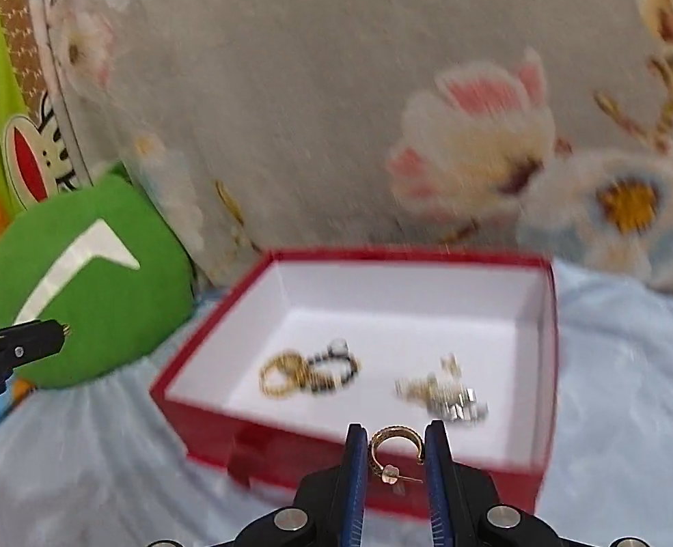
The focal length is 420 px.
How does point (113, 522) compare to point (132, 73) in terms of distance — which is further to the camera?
point (132, 73)

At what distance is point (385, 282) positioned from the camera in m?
0.484

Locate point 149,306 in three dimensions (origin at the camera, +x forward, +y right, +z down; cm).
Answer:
(57.3, -27.2, 3.9)

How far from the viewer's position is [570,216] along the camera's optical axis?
40.1cm

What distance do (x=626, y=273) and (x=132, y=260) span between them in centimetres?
64.4

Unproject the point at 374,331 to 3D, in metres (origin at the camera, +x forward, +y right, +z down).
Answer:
(0.486, 0.044, 0.067)

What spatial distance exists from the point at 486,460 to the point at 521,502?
84 mm

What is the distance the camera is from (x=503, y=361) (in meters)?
0.398

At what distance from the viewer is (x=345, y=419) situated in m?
0.382

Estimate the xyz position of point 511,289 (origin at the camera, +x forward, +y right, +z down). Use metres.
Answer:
(0.422, 0.184, 0.014)

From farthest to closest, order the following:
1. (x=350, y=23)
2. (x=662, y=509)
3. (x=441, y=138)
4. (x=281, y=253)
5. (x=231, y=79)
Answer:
(x=281, y=253)
(x=231, y=79)
(x=441, y=138)
(x=350, y=23)
(x=662, y=509)

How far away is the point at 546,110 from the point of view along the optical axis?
344 millimetres

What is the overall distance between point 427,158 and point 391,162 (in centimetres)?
4.0

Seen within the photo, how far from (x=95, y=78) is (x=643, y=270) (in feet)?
2.497

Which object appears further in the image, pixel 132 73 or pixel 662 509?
pixel 132 73

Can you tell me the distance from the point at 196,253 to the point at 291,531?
23.44 inches

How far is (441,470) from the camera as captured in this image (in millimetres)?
89

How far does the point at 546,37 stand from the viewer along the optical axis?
0.302 metres

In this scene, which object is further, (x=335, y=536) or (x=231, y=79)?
(x=231, y=79)

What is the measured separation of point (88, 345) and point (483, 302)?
0.528m

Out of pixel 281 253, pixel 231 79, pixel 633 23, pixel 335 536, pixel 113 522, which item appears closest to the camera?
pixel 335 536

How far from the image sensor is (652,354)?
32.9 cm

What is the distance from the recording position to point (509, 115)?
1.193 ft
